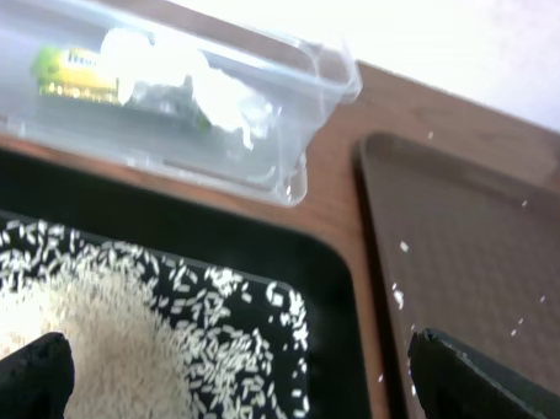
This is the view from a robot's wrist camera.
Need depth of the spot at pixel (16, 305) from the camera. Around 17.9 centimetres.
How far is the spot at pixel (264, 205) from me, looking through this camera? The spot at pixel (264, 205) sits about 29.7 centimetres away.
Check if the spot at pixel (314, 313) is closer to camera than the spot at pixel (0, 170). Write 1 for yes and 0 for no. 0
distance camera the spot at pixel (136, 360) Somewhere near 18.4 centimetres.
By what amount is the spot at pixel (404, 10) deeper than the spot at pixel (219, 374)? Depth difference is 33.8 centimetres.
